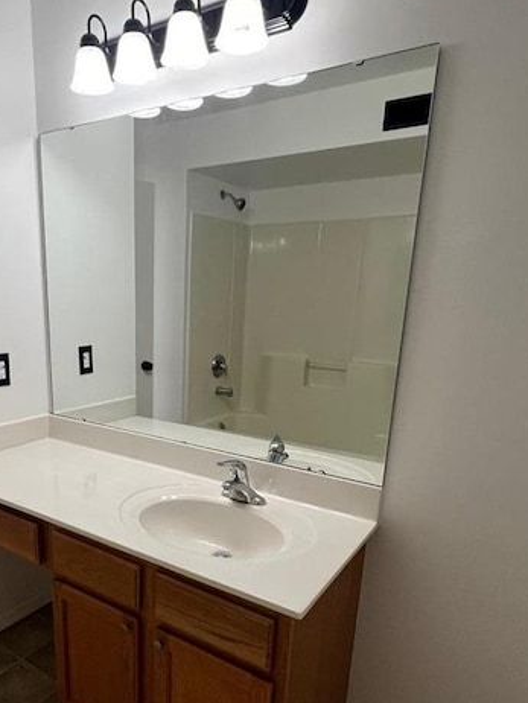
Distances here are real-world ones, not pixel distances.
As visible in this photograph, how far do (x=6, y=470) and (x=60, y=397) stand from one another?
463mm

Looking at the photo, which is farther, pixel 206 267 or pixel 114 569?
pixel 206 267

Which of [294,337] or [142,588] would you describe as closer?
[142,588]

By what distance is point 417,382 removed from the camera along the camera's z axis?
4.62 ft

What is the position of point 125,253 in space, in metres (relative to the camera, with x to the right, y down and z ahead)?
(-0.53, -0.35, 1.91)

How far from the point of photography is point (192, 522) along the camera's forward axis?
1.48 metres

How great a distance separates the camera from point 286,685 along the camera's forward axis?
1.01m

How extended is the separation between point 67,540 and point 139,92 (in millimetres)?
1433

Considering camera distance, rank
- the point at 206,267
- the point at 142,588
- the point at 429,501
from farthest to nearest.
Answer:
1. the point at 206,267
2. the point at 429,501
3. the point at 142,588

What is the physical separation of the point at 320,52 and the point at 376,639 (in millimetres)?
1642

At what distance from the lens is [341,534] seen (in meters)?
1.33

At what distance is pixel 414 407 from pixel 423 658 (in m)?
0.74

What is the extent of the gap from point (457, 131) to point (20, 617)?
2.31 metres

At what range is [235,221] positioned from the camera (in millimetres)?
1650

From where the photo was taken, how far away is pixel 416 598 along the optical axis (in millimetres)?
1420

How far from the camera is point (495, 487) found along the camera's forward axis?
52.4 inches

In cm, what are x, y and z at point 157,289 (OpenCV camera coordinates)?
(-40, -21, 184)

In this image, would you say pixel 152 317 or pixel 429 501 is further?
pixel 152 317

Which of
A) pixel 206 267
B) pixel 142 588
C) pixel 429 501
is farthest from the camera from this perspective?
pixel 206 267

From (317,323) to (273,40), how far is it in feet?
2.48

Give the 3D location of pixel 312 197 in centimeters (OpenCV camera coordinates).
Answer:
(12, -41, 155)

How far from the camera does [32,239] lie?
76.1 inches

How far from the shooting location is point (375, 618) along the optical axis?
57.9 inches
